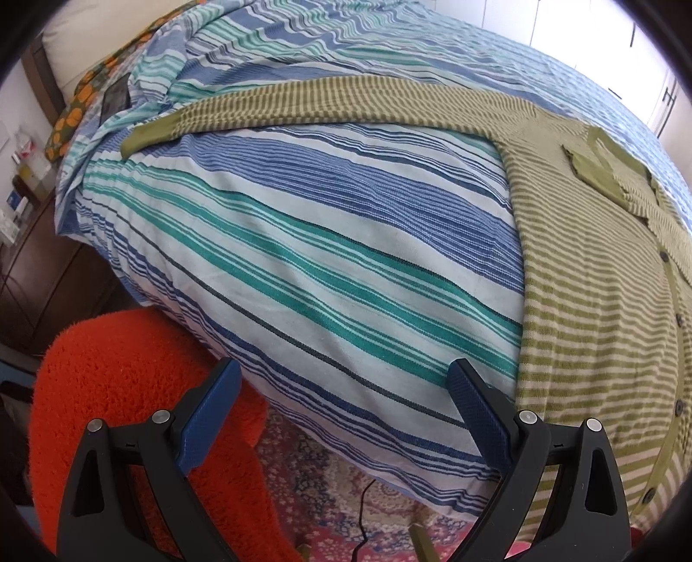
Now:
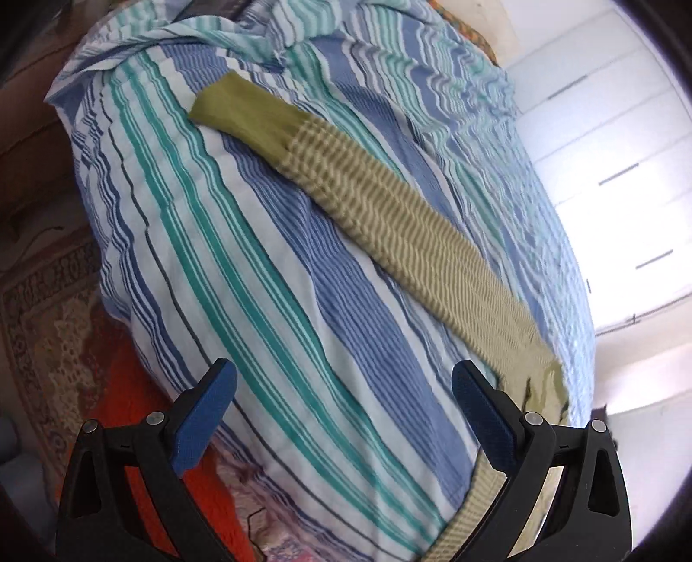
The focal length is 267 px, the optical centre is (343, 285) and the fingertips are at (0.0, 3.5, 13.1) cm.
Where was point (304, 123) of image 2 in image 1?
[183, 112]
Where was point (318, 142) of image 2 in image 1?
[193, 111]
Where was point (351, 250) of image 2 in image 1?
[238, 133]
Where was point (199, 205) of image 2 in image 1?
[154, 189]
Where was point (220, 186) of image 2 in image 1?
[158, 171]
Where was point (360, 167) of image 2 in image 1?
[228, 101]
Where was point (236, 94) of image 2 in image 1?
[141, 132]
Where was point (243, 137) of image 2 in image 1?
[150, 142]
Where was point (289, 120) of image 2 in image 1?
[175, 117]
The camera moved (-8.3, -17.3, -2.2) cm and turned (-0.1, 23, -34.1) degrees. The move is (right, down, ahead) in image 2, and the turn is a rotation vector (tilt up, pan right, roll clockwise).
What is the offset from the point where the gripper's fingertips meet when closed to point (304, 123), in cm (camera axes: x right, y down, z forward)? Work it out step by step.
Match in image 1: (183, 112)
Lens distortion: too large to triangulate
Depth by eye ≈ 18.3 cm
Right of the camera ≈ -3.1 cm
Down from the camera ≈ -12.8 cm
Offset = (right, down, depth) − fingertips = (-3.1, -12.8, 18.3) − (0.0, 3.5, 13.1) = (-3.1, -16.3, 5.2) cm
If I closed now, would that point be between the fingertips? no
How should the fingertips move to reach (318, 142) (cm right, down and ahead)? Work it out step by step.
Match in image 1: (193, 111)
Lens distortion: too large to triangulate
Depth by eye ≈ 18.6 cm
Right of the camera ≈ -1.9 cm
Down from the camera ≈ -11.1 cm
Offset = (right, down, depth) − fingertips = (-1.9, -11.1, 18.6) − (0.0, 3.5, 13.1) = (-1.9, -14.6, 5.5) cm
If I closed now, would that point be between the fingertips? no
